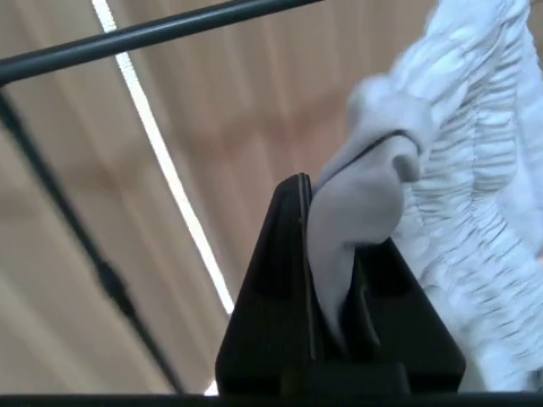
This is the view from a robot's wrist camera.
(1) How much distance separates the camera from the spot at (53,309)? Tell me briefly.
Solution: Roughly 83.4 cm from the viewpoint.
(2) Estimate the true distance between the spot at (161,262) and the spot at (77,25). Tell me briefly.
Solution: Around 49.1 cm.
(3) Please tell me the depth of the spot at (257,202) as seen from the camera. Tell me briefly.
Solution: 84.1 cm or so.
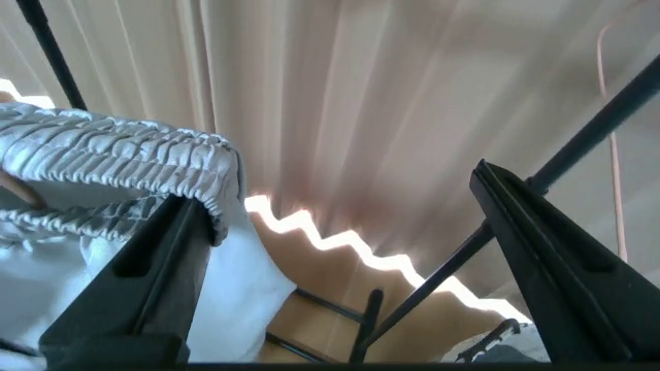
(4) How much distance separates the camera from the spot at (366,300)? Tell me briefly.
Solution: Roughly 107.0 cm from the viewpoint.
(5) Estimate the true distance between the spot at (499,87) and the spot at (365,287). Tell me briefly.
Solution: Around 73.0 cm.
(6) Please tell me the depth of the spot at (453,323) as seen from the camera. Tell me briefly.
Solution: 107.4 cm or so.
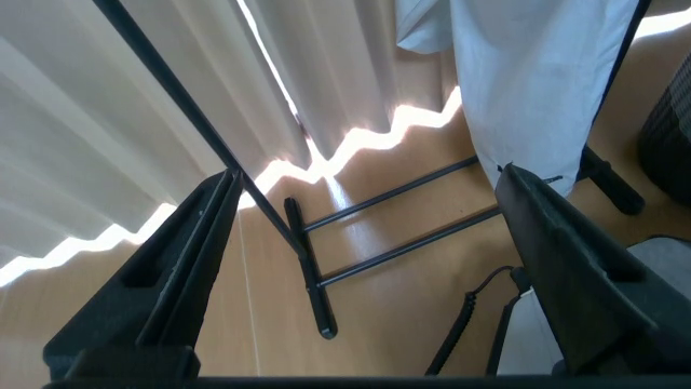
(7) How much distance separates the camera from the spot at (181,251)? Tell me briefly.
Solution: Roughly 13.8 cm from the viewpoint.
(8) Estimate the true distance between the spot at (365,317) and the spot at (622,25). Tell me briefly.
Solution: Around 69.7 cm.
(9) Please tell me the depth of the spot at (462,162) as seen from the camera. Tell me briefly.
Solution: 96.2 cm or so.
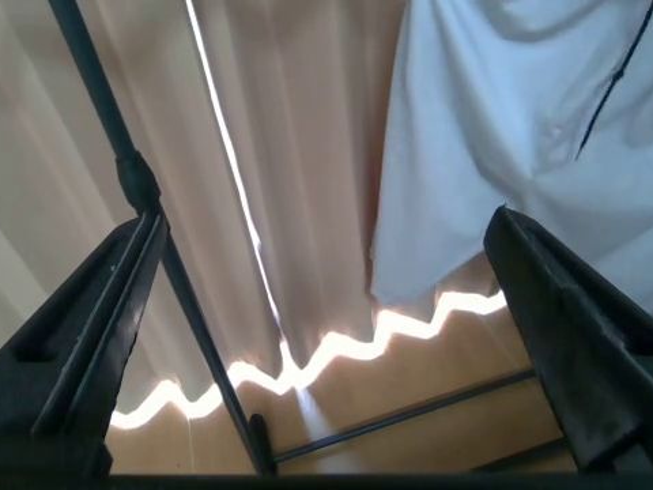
(10) How much distance separates the camera from the spot at (434,253)? Tell me briefly.
Solution: Roughly 89.6 cm from the viewpoint.
(11) Estimate the true distance between the spot at (191,105) and the spot at (539,278). Tell me briefly.
Solution: Around 57.5 cm.
(12) Please tell me the depth of the spot at (324,406) as seen from the camera. Tell me briefly.
Solution: 109.0 cm or so.
